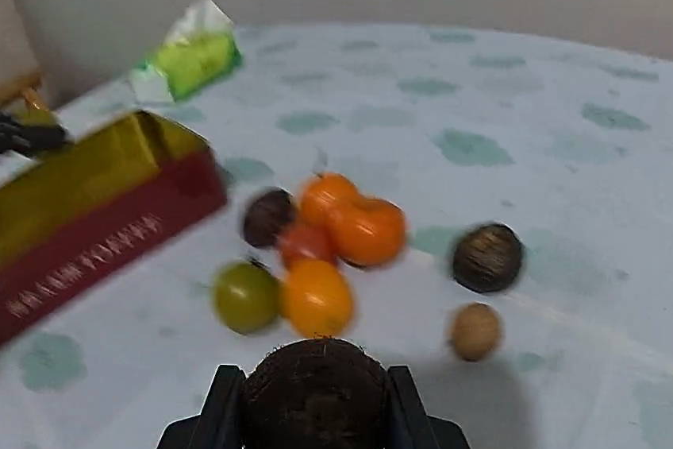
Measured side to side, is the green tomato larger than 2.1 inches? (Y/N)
N.

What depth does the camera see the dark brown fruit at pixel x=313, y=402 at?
4.0 inches.

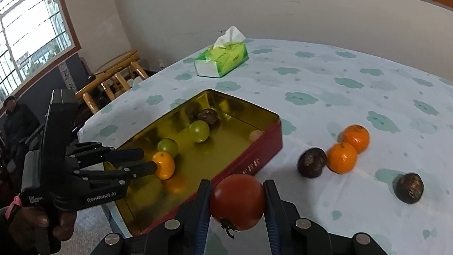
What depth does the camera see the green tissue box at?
19.3 inches.

